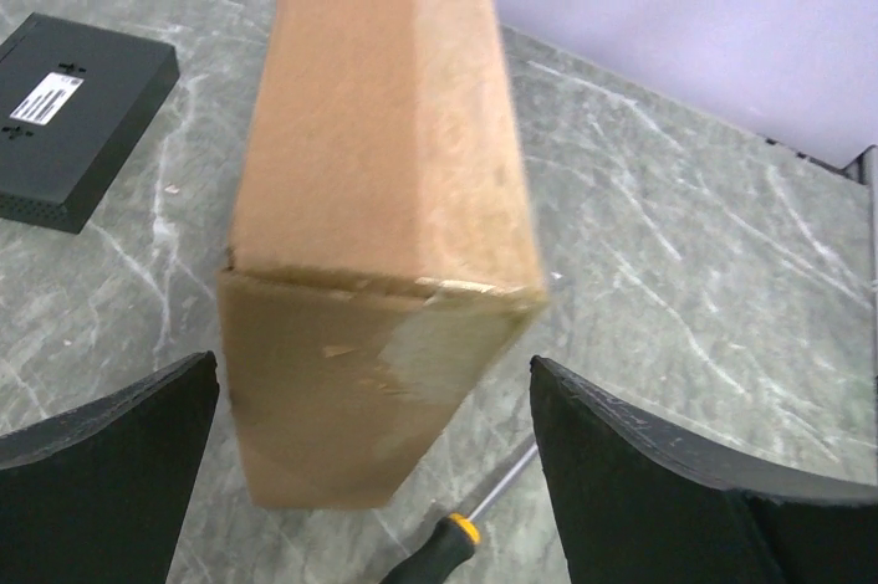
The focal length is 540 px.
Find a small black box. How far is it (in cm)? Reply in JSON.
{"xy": [16, 152], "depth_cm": 30.1}
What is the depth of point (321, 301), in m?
0.100
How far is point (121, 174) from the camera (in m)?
0.336
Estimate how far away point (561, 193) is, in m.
0.392
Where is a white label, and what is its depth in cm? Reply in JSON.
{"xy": [37, 108], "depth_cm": 32.1}
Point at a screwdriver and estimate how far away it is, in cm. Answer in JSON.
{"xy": [459, 546], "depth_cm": 23.0}
